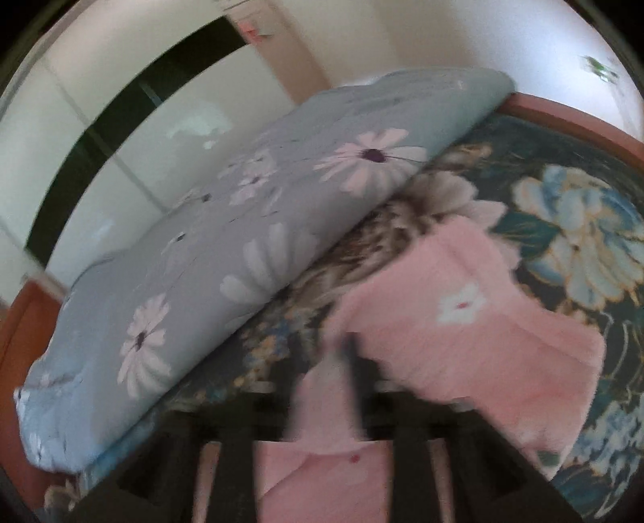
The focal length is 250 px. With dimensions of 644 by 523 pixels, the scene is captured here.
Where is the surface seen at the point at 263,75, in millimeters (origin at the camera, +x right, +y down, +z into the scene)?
(-331, -1175, 1056)

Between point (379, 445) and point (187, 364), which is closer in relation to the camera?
point (379, 445)

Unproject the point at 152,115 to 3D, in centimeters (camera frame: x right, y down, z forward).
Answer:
(-93.7, -89.9, 91.3)

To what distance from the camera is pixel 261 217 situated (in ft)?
1.047

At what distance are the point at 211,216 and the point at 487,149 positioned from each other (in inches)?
21.00

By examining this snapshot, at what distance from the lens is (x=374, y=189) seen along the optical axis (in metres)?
0.274

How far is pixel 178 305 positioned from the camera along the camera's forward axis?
1.028 ft

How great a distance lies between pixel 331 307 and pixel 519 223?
0.217 meters

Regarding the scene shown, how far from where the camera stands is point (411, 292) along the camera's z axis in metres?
0.216

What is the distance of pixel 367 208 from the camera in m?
0.283

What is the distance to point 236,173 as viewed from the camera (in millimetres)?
649

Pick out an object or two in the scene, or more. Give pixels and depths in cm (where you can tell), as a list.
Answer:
- pink garment (475,322): 16.7 cm
- folded grey-blue quilt (226,241): 34.4 cm
- dark floral bedspread (572,225)

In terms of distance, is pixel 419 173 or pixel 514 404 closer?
pixel 514 404

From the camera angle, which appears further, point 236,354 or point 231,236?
point 231,236

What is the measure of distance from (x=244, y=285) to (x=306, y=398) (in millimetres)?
145

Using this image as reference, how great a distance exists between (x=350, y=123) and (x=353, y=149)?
12.8 centimetres

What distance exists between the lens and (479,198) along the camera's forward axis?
228 mm

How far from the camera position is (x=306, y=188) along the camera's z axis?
0.297m
